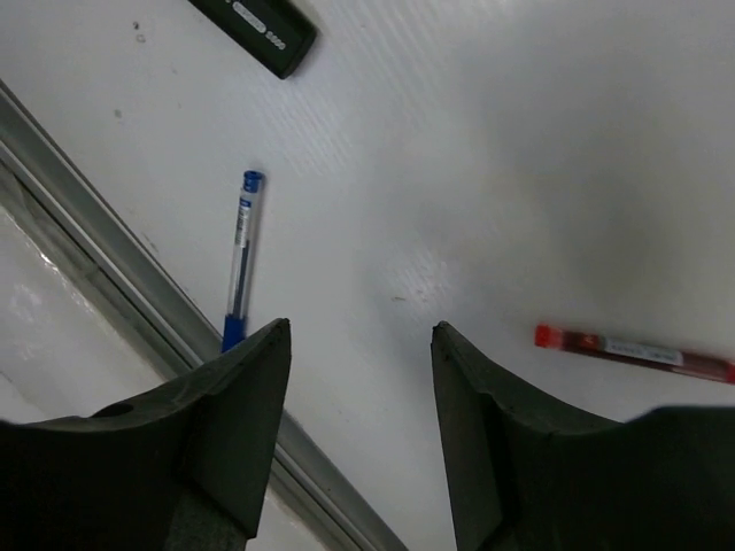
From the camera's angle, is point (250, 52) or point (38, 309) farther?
point (38, 309)

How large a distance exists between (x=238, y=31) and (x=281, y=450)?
9.61 inches

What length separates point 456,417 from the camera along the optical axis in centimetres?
10.0

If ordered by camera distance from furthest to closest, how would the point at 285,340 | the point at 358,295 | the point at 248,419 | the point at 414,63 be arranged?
1. the point at 358,295
2. the point at 414,63
3. the point at 285,340
4. the point at 248,419

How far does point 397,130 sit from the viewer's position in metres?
0.18

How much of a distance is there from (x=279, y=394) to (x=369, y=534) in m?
0.23

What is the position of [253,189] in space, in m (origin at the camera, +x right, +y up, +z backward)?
(-0.057, 0.038, -0.207)

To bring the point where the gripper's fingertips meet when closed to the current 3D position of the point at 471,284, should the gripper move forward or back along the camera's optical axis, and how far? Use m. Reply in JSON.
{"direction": "forward", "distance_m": 0.055}

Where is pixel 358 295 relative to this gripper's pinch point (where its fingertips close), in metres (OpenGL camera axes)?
(-0.003, 0.008, -0.074)

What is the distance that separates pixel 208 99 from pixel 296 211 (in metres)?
0.06

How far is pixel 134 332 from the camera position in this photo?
282 mm

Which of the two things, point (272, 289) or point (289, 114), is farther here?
point (272, 289)

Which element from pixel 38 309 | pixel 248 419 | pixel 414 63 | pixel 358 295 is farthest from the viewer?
pixel 38 309

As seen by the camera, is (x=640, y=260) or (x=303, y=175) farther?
(x=303, y=175)

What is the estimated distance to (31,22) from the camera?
206 millimetres

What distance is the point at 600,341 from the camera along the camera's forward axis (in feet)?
0.64

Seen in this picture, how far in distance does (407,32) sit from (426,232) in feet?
0.26

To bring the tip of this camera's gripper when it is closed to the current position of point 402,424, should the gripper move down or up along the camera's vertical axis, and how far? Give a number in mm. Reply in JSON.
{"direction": "down", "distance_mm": 67}

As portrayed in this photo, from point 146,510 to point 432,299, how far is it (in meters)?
0.16

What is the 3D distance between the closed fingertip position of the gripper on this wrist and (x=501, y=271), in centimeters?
7.9

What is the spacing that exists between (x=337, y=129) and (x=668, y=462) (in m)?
0.18

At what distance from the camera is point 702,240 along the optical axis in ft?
0.56

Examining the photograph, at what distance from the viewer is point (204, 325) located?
26.4 centimetres

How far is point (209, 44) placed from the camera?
187 mm

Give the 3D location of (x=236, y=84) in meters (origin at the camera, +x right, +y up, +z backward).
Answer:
(-0.061, 0.081, -0.192)

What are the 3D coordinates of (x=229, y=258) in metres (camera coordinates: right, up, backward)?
(-0.078, 0.007, -0.236)

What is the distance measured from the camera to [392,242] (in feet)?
0.67
